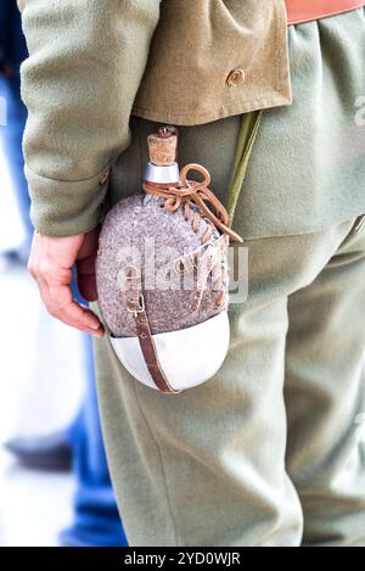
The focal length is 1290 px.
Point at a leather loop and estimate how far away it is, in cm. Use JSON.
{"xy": [195, 197], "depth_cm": 106.6}
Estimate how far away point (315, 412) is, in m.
1.358
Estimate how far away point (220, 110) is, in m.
1.056
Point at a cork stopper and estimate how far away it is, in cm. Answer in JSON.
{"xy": [163, 146], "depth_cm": 104.5}
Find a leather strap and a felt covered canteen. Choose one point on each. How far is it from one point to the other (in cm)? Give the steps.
Leather strap: pixel (144, 329), depth ≈ 107.4 cm
Felt covered canteen: pixel (167, 273), depth ≈ 105.6 cm
Difference across the image ≈ 5.0 cm
Depth difference = 107.4 − 105.6 = 1.8 cm
Total distance = √(difference across the image² + depth difference²) = √(5.0² + 1.8²) = 5.3 cm
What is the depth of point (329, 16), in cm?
110.3
